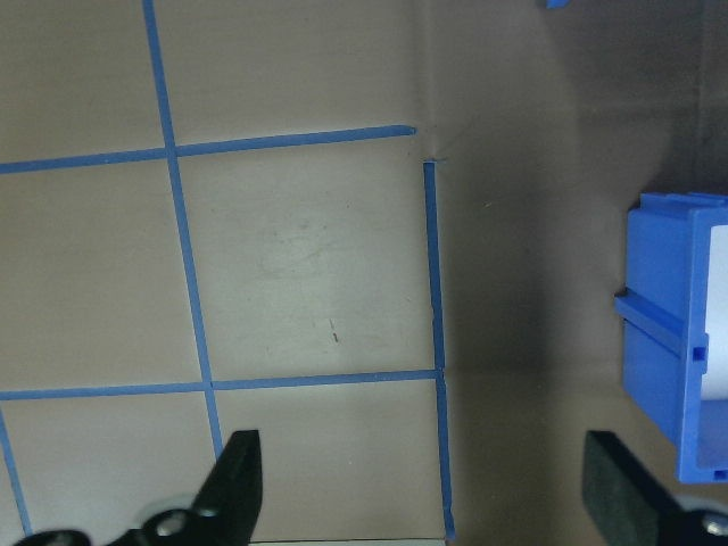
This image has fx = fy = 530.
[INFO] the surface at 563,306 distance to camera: 19.7 inches
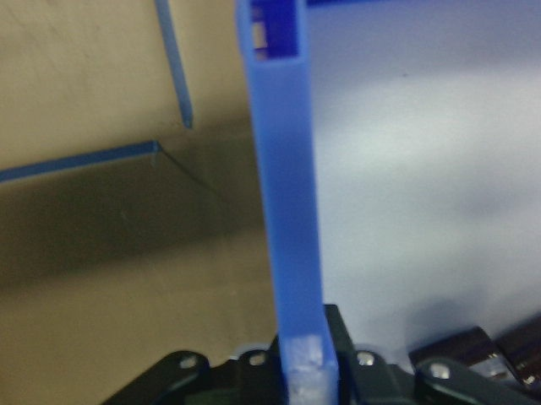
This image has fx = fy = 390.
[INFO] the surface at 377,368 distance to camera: 4.2 inches
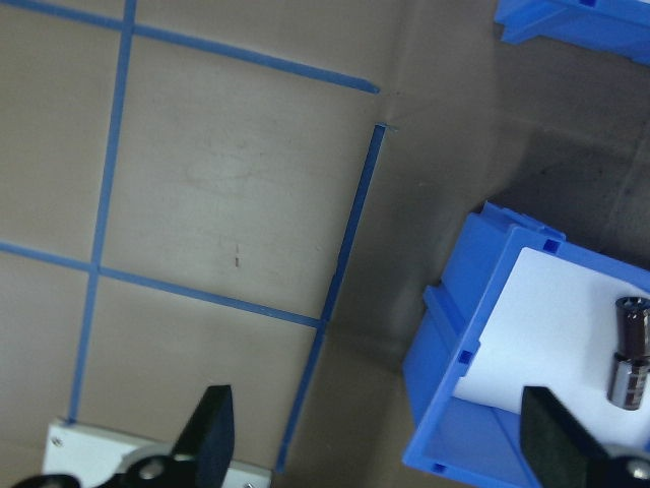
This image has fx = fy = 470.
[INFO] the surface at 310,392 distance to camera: 19.8 inches
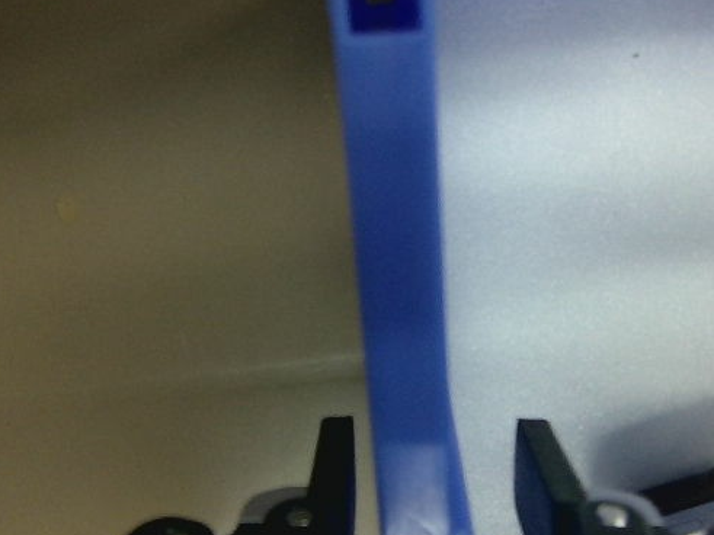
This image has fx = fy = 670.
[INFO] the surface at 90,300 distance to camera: 9.4 inches
